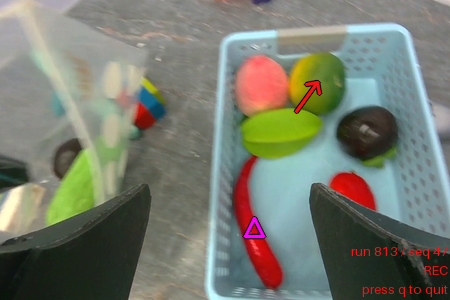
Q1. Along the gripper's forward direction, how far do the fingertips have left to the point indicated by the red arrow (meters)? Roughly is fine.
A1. Around 0.18 meters

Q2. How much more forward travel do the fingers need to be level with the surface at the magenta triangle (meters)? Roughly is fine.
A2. Around 0.05 meters

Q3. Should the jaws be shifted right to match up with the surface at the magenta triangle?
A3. Yep

